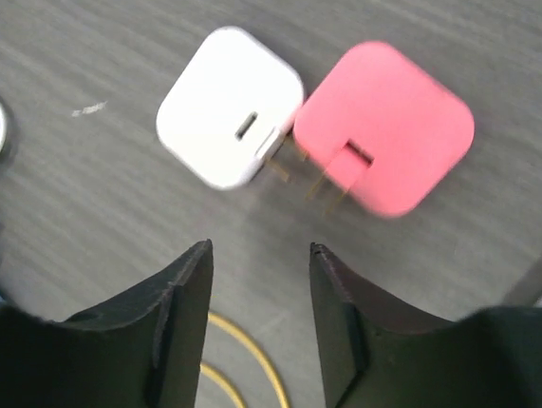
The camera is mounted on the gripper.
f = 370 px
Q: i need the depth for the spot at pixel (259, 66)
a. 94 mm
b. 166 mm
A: b. 166 mm
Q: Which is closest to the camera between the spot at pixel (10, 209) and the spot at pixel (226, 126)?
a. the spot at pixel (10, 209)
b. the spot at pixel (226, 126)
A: b. the spot at pixel (226, 126)
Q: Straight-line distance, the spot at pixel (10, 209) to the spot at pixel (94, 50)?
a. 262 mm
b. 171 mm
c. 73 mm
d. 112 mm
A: d. 112 mm
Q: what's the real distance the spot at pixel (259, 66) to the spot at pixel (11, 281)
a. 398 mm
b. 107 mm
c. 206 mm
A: c. 206 mm
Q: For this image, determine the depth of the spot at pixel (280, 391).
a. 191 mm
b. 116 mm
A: a. 191 mm
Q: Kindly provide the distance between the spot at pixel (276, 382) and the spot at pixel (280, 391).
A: 5 mm
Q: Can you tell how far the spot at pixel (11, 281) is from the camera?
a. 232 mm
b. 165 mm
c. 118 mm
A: a. 232 mm
